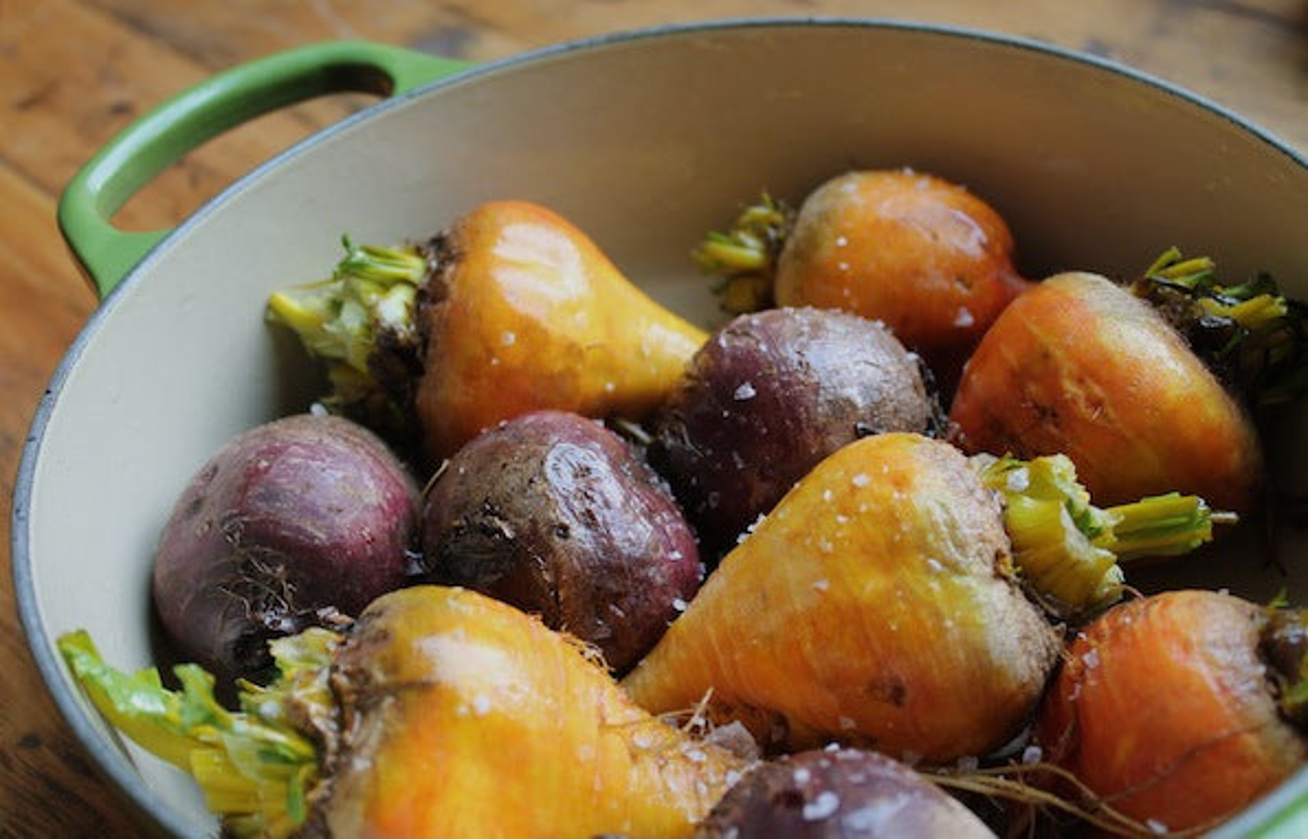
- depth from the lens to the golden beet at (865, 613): 40.1cm.
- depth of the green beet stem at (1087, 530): 40.8cm.
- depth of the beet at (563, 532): 42.7cm.
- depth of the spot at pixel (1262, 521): 46.3cm.
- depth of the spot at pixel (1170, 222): 49.2cm.
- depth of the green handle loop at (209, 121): 51.1cm.
